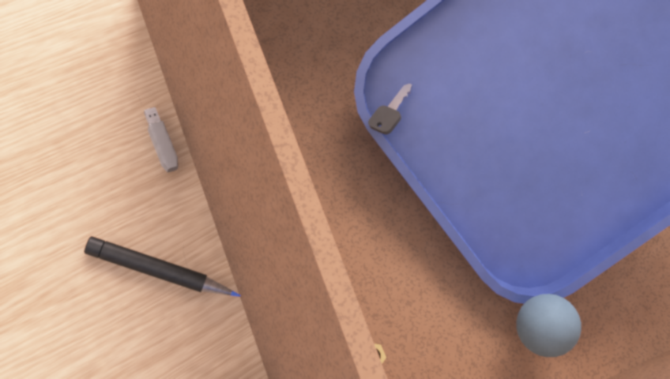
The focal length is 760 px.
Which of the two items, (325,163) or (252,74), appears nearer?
(252,74)

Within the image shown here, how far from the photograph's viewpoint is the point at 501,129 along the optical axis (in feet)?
1.788

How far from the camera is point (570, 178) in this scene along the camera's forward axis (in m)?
0.546

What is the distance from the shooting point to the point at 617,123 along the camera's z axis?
53.9 cm

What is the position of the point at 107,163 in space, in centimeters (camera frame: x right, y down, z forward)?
(-15.5, -1.7, 51.6)

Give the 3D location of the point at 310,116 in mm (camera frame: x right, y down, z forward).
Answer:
(-18, -55, 570)

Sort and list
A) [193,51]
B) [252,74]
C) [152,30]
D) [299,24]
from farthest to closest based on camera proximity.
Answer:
[299,24]
[152,30]
[193,51]
[252,74]

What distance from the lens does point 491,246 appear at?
1.825ft

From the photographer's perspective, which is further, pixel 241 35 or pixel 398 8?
pixel 398 8

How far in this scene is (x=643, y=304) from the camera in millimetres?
599

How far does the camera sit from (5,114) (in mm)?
507

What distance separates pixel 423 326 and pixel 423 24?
0.215m

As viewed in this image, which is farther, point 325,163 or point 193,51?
point 325,163

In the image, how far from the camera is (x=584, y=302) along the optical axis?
0.584 meters

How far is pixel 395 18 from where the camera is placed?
0.624 meters

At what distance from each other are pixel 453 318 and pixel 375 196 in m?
0.105

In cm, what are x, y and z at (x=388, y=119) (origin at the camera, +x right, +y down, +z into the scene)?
(3.7, -4.8, 52.0)

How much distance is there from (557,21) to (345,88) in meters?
0.163

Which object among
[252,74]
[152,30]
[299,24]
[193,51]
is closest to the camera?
[252,74]

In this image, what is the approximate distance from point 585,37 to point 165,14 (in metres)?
0.289

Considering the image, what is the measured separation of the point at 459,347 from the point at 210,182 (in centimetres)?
21.2

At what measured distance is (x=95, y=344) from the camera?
1.558 feet

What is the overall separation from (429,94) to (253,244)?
18.3cm
